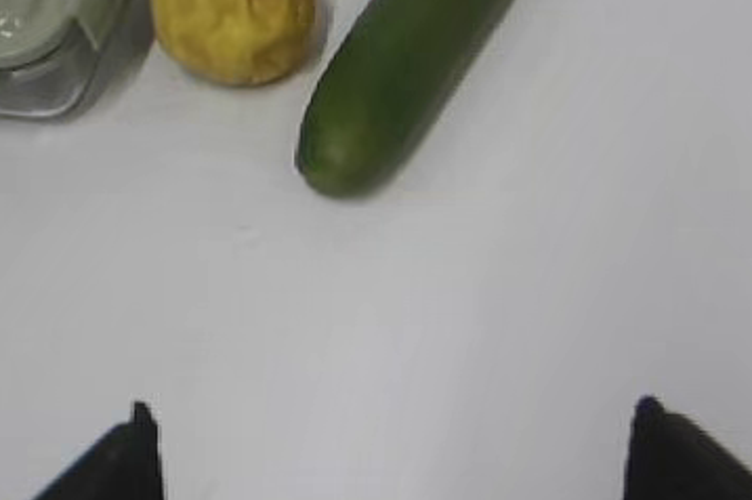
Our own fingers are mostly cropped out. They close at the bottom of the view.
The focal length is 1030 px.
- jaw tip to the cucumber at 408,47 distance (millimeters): 311
